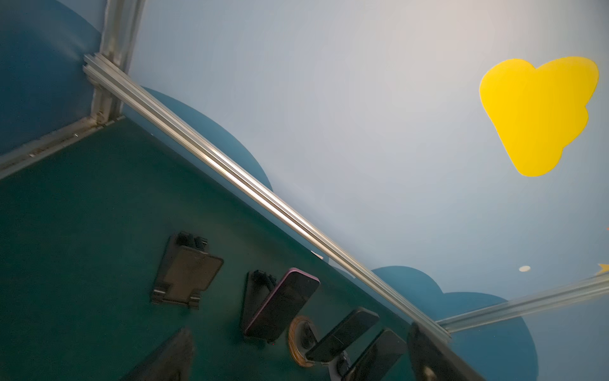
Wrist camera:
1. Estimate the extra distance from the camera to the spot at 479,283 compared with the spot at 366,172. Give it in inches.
7.5 inches
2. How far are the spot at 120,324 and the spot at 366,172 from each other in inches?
19.1 inches
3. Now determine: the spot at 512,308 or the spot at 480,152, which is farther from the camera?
The spot at 512,308
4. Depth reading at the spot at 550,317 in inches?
25.3 inches
